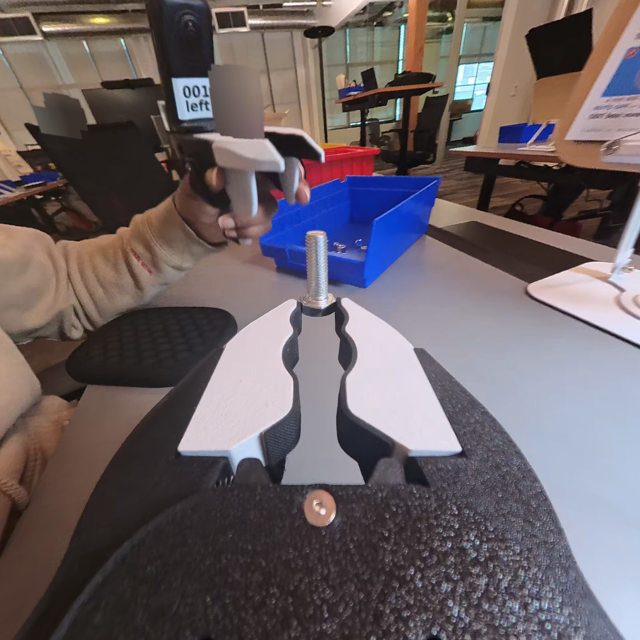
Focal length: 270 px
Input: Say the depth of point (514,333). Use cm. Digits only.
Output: 29.4
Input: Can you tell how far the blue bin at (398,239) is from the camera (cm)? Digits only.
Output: 43.0
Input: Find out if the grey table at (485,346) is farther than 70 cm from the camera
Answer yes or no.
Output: no
